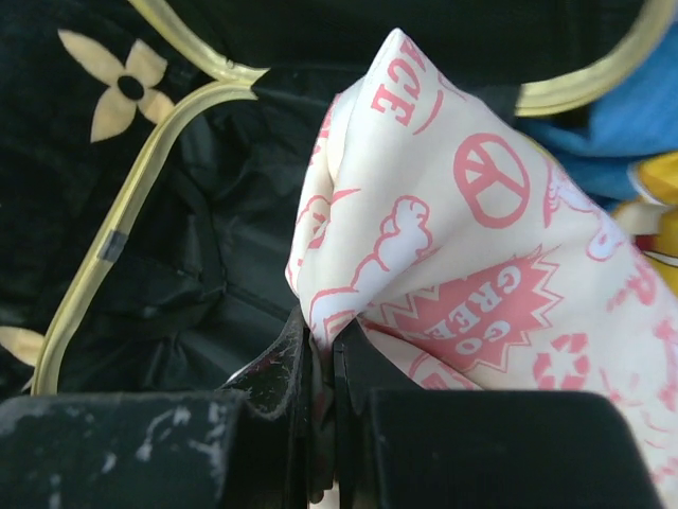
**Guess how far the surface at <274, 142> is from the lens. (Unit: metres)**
about 0.466 metres

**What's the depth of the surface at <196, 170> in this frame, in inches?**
about 18.3 inches

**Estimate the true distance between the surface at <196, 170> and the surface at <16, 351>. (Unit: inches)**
about 11.4 inches

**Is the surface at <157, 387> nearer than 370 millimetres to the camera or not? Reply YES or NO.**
NO

